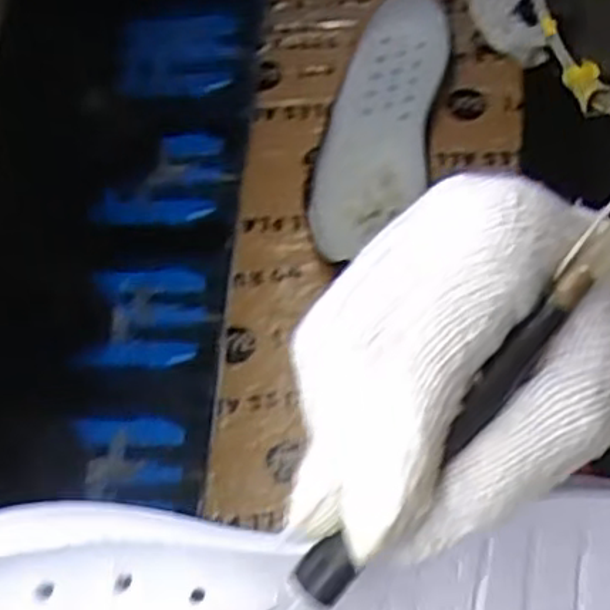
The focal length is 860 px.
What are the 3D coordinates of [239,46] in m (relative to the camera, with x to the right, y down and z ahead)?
(-0.061, -0.239, 0.844)

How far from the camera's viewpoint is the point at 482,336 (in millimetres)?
210

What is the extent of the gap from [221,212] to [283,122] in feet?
0.312

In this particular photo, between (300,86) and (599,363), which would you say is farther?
(300,86)

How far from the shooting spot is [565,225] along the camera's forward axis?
22.1 centimetres

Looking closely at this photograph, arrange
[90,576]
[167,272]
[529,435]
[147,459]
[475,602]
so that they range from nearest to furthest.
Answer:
[529,435], [90,576], [475,602], [147,459], [167,272]

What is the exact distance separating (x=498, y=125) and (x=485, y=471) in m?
0.569

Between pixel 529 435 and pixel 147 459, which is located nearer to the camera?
pixel 529 435

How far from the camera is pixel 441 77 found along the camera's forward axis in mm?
736

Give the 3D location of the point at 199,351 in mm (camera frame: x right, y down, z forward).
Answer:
(-89, 41, 728)

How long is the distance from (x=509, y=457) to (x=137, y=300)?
1.863 ft

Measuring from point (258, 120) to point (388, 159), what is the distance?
123mm

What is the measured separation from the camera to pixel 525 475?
21.5 cm

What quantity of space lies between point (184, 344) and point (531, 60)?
14.73 inches

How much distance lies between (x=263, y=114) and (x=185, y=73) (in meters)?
0.112

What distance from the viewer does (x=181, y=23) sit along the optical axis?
0.854 metres

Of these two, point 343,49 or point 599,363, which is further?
point 343,49

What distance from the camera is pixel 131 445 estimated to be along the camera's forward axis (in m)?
0.689

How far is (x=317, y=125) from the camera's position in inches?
29.84

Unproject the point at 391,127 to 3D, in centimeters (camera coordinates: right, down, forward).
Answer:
(7.1, -14.2, 72.3)

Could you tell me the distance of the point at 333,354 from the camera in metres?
0.236

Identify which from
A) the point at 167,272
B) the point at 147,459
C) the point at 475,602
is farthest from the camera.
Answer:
the point at 167,272

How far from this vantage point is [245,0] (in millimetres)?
869
